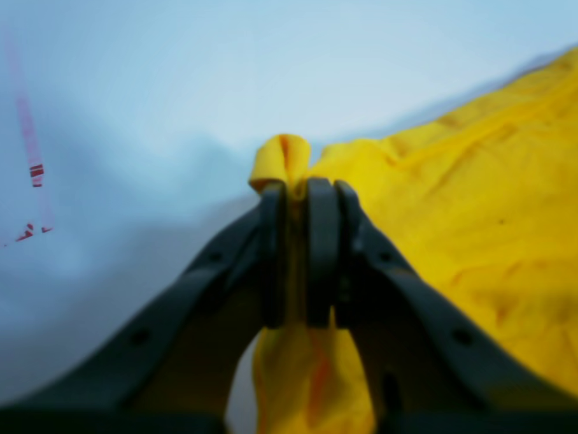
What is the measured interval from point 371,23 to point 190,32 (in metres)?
0.110

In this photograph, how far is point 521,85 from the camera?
0.153 m

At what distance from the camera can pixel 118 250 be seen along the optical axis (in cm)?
20.9

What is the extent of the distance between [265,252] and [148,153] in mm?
154

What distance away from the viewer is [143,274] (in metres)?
0.202

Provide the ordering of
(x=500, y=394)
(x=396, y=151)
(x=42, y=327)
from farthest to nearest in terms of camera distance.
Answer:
(x=42, y=327) → (x=396, y=151) → (x=500, y=394)

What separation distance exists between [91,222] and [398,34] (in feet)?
0.678

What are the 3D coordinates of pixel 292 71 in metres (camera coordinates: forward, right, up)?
(0.194, 0.002, 0.081)

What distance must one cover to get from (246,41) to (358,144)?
9.9 cm

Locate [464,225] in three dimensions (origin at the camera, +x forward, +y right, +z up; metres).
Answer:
(0.145, 0.076, -0.004)

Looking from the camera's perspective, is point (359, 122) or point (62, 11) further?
point (62, 11)

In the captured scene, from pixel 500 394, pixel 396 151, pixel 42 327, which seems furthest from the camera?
pixel 42 327

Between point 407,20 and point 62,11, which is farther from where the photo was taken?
point 62,11

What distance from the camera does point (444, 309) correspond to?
6.5 cm

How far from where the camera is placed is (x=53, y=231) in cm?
22.5

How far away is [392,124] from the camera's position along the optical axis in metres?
0.174

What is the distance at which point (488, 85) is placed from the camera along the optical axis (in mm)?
164

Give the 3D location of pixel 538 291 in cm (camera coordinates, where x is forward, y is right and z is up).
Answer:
(13.7, 10.3, -3.1)

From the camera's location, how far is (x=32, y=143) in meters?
0.240

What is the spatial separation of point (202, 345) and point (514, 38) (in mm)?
194

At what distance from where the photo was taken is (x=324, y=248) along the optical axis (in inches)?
3.57

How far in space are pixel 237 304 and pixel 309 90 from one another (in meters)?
0.140
